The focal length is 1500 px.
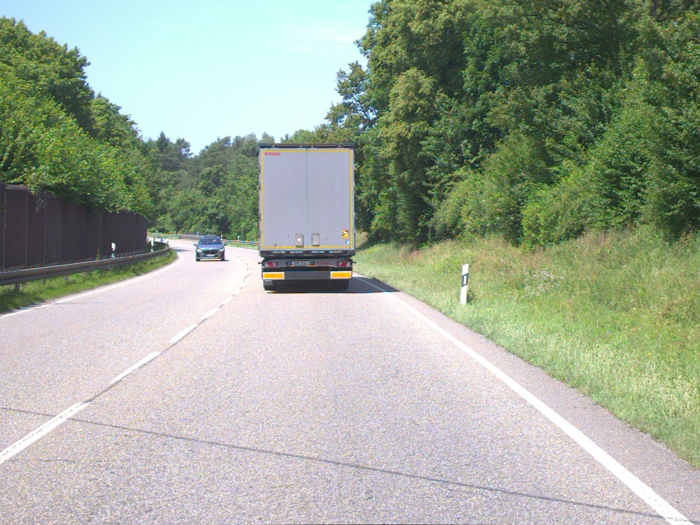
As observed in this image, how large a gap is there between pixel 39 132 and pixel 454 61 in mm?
28523

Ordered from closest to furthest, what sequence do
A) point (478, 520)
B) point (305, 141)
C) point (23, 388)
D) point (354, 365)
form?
point (478, 520) → point (23, 388) → point (354, 365) → point (305, 141)

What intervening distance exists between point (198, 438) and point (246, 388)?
3.74 meters

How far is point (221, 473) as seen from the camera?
9707mm

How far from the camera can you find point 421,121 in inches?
2922

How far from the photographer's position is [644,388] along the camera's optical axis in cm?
1360

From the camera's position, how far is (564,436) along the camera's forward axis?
1148 cm

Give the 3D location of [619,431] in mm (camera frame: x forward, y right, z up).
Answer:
(11871, 2140, -1334)

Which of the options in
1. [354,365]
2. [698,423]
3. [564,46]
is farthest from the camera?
[564,46]

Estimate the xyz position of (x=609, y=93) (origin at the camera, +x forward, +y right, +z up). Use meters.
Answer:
(45.96, 7.96, 5.15)

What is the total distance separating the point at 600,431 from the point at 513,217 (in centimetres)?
4322

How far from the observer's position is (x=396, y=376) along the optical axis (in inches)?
648

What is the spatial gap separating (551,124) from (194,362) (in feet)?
102

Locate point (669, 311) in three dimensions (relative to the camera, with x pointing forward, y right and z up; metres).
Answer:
(25.16, 5.37, -0.81)

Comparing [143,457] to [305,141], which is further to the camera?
[305,141]

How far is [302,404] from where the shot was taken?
45.2 feet

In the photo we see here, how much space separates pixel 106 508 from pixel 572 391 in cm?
731

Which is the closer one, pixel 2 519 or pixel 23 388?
pixel 2 519

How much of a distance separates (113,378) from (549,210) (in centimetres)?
3244

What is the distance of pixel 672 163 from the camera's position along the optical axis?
31664mm

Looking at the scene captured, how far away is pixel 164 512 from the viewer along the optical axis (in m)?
8.39

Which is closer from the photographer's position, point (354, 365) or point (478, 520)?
point (478, 520)

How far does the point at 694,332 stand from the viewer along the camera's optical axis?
71.7 feet
